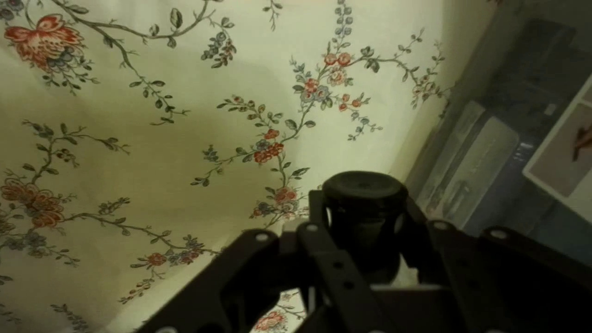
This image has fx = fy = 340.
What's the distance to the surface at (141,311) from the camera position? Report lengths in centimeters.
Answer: Somewhere near 31.9 cm.
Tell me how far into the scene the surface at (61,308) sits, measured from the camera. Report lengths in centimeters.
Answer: I'd say 28.9 cm.
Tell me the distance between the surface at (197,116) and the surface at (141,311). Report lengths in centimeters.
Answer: I'd say 20.4 cm.
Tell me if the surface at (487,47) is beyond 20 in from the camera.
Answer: No
